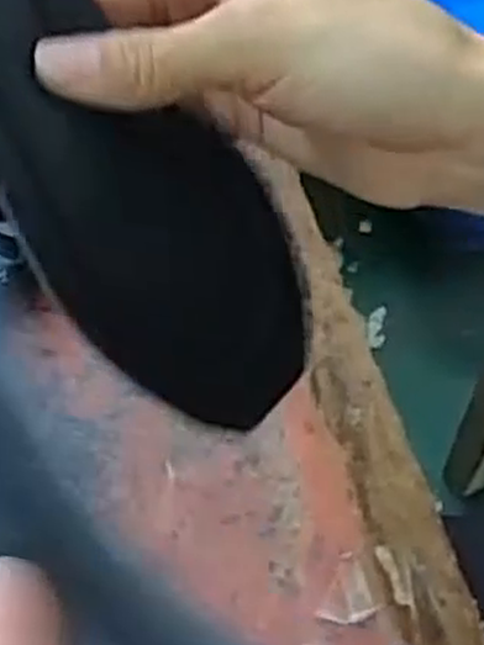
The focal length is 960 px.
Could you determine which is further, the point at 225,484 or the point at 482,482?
the point at 482,482

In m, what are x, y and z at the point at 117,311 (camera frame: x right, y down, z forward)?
(-0.036, -0.003, 0.275)

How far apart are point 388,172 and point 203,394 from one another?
91mm

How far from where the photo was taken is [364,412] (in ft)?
1.477

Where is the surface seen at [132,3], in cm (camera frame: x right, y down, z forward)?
(-3.1, -9.1, 27.1)

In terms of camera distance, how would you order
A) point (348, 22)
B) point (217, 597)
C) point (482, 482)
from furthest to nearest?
point (482, 482), point (217, 597), point (348, 22)

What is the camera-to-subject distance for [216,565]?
38.3 cm

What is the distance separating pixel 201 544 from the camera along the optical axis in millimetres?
390

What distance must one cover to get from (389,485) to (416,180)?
7.90 inches

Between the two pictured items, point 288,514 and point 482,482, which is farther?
point 482,482

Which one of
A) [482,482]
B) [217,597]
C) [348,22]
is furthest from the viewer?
[482,482]

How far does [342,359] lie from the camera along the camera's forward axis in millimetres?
459

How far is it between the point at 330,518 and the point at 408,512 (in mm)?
52

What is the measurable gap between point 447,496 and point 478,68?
0.971 meters

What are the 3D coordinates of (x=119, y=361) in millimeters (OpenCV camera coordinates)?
(-36, 12, 280)

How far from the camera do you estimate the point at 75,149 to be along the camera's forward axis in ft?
0.836

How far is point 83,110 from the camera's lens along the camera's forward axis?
25.2 centimetres

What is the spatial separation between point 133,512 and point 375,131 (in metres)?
0.210

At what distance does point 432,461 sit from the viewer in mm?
1174

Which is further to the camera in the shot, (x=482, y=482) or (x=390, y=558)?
(x=482, y=482)

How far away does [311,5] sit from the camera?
9.29 inches

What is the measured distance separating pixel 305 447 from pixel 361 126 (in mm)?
197

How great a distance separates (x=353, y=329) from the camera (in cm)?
48.7
